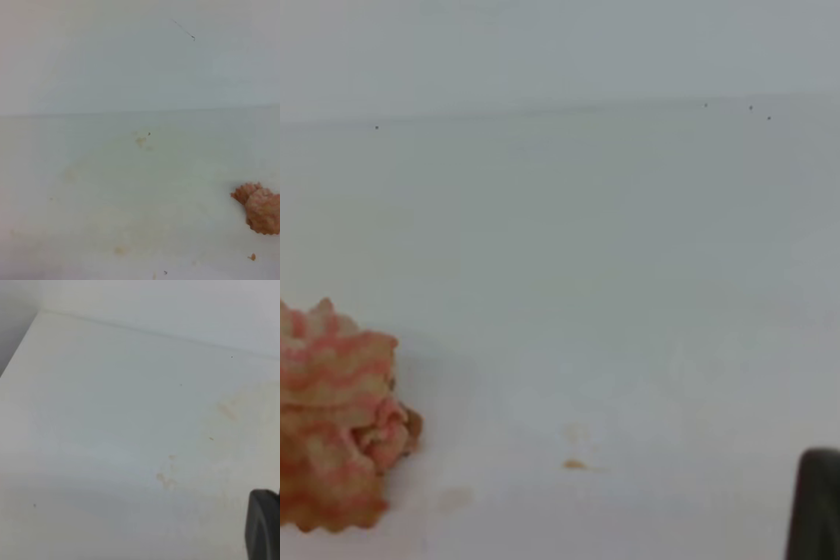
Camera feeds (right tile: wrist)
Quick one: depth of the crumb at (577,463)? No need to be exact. 30 centimetres.
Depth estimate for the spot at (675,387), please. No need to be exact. 33 centimetres.
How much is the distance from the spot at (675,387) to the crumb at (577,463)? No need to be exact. 6 centimetres.
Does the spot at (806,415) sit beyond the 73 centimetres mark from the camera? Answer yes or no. No.
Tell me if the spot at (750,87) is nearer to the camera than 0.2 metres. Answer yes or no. No.
